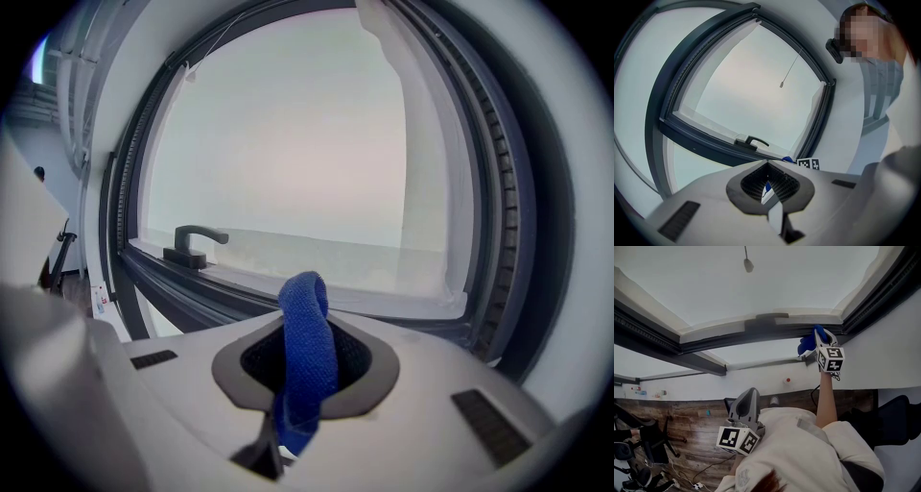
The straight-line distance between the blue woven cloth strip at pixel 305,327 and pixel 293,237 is 113 mm.
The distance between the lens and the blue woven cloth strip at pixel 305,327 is 70 mm.
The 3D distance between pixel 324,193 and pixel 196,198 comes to 229 mm.
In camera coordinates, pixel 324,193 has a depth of 156 mm.
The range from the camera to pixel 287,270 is 175 mm.
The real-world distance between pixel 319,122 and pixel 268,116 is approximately 80 mm.
